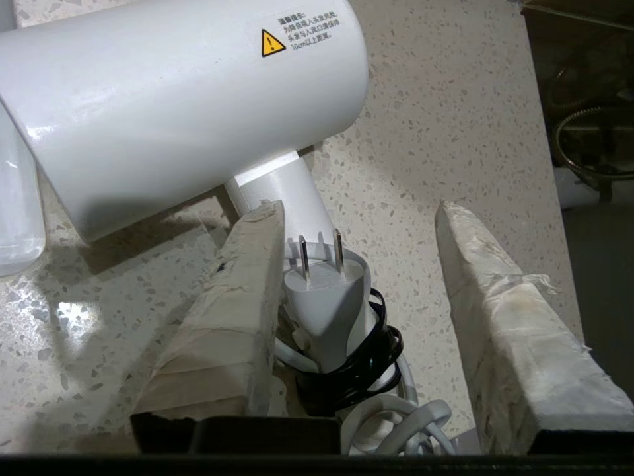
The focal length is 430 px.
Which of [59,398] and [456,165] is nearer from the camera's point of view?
[59,398]

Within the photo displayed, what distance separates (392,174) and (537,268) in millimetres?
131

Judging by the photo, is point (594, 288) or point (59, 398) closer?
point (59, 398)

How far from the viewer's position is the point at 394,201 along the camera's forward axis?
24.4 centimetres

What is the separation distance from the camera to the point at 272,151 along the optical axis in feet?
0.529

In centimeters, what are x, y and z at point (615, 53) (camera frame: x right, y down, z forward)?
(31.9, -19.7, 44.4)

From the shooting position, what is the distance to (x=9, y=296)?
16.1 cm

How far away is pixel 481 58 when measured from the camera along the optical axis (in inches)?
11.40

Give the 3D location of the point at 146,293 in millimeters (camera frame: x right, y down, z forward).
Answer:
(-72, 24, 182)

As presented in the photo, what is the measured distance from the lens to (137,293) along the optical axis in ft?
0.591

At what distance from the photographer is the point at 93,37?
124 mm

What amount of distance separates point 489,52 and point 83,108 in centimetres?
27.1

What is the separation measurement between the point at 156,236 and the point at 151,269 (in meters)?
0.014

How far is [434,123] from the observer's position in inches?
10.38

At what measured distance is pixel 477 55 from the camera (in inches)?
11.33

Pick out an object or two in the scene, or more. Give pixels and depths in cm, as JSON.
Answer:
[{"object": "hair dryer", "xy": [166, 99], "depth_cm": 12.9}]

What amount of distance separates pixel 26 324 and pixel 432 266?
199 mm

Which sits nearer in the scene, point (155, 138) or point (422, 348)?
point (155, 138)
